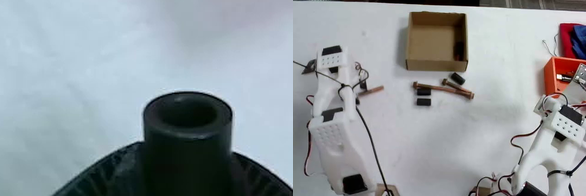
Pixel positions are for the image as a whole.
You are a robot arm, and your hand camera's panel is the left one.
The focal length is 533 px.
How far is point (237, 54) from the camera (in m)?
0.193
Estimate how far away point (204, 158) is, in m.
0.120
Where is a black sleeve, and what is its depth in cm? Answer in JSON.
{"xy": [186, 174], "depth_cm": 12.1}
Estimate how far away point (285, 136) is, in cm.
19.0
